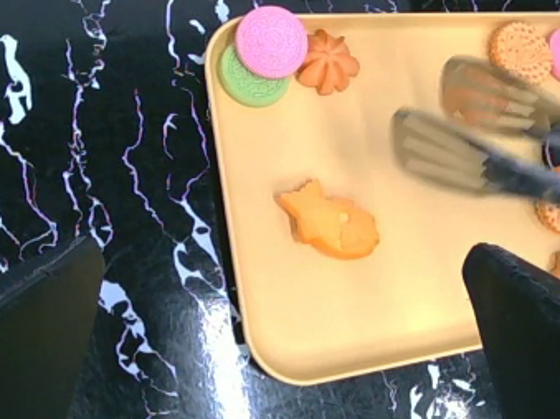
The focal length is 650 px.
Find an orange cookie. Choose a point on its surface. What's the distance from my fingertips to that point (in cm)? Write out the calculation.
Where the fingertips would meet: at (284, 261), depth ≈ 14.9 cm
Orange cookie: at (519, 51), depth ≈ 45.0 cm
Forward = object depth - fingertip depth = 45.0 - 14.9 = 30.1 cm
Right of the fingertips ≈ 16.1 cm
Down from the fingertips ≈ -10.8 cm
Total distance = √(forward² + right² + down²) = √(30.1² + 16.1² + (-10.8)²) = 35.8 cm
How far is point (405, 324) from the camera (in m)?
0.389
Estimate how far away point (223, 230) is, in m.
0.372
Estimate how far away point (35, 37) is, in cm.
36.6
